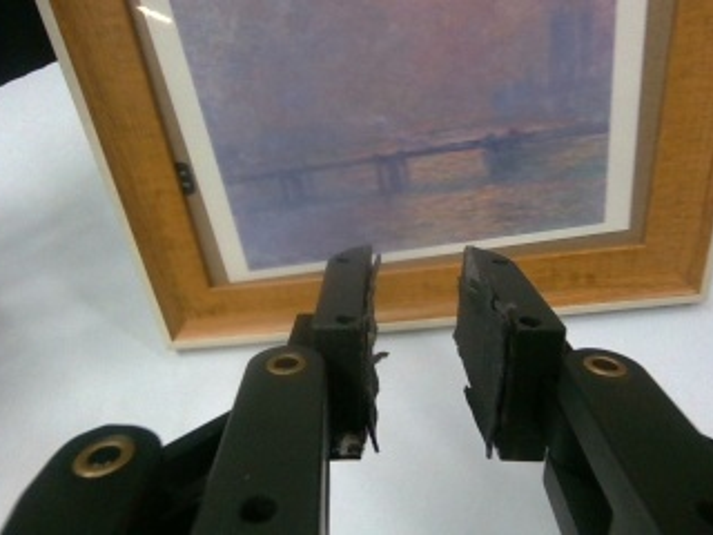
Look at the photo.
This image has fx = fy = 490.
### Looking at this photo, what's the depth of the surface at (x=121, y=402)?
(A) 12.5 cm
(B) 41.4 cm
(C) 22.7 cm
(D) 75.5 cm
C

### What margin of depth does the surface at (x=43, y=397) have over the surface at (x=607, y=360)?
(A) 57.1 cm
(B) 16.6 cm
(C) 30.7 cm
B

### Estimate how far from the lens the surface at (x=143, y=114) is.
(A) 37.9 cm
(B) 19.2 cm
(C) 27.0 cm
B

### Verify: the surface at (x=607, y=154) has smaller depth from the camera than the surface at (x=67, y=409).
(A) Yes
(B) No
A

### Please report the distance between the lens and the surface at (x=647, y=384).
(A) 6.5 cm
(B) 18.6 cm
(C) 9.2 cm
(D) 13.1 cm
A

